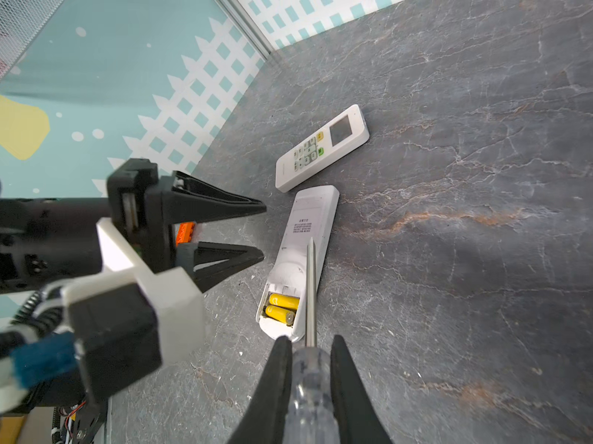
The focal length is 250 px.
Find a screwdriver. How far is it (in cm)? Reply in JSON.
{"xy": [311, 424], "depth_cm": 5.8}
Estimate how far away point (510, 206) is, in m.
0.165
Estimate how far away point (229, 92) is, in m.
0.727
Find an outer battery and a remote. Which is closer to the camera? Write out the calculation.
Outer battery: pixel (279, 313), depth ≈ 22.3 cm
Remote: pixel (343, 134), depth ≈ 28.5 cm
Compare the depths: 22.3 < 28.5
Answer: outer battery
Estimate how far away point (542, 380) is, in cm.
12.3
